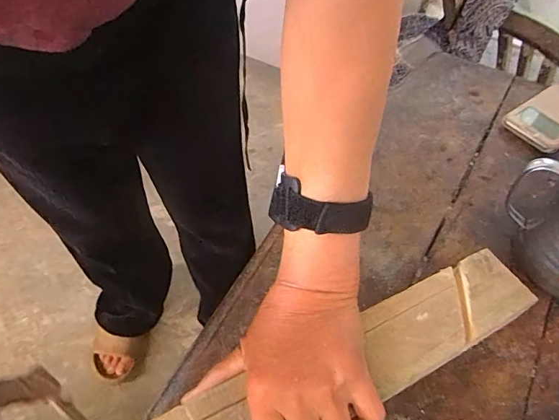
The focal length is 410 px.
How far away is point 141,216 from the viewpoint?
732 millimetres

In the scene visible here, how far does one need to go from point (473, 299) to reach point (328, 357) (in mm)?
139

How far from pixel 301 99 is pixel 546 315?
296mm

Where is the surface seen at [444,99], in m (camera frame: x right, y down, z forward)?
(0.222, -0.147, 0.538)

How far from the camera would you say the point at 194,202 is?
648 millimetres

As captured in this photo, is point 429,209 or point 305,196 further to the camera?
point 429,209

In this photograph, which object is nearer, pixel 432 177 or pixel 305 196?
pixel 305 196

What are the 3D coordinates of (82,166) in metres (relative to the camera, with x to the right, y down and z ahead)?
(-0.234, -0.052, 0.506)

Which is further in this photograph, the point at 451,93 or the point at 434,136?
the point at 451,93

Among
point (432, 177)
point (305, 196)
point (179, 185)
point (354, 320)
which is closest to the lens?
point (305, 196)

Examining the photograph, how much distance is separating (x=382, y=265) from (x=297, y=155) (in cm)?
17.4

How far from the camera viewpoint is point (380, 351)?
0.285 m

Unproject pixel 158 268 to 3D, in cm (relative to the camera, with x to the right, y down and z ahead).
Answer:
(-24.1, 11.8, 83.5)

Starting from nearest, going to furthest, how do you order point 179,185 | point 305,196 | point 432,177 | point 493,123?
point 305,196 → point 432,177 → point 493,123 → point 179,185

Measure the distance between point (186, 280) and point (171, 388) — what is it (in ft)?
2.401

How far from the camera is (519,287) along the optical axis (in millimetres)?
321

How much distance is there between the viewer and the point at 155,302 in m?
0.887

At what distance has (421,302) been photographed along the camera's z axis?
0.309m

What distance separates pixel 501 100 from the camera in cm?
54.1

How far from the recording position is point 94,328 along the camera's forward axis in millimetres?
945

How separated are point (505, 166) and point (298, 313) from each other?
1.073 ft

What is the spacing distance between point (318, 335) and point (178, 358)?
75.9 cm

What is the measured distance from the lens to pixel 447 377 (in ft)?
1.027
